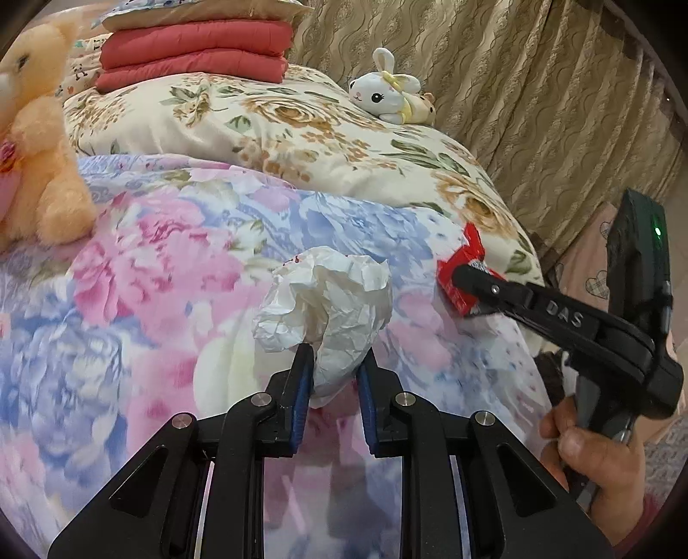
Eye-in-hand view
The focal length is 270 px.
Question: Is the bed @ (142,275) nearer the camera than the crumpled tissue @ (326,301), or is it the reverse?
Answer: I'd say the crumpled tissue.

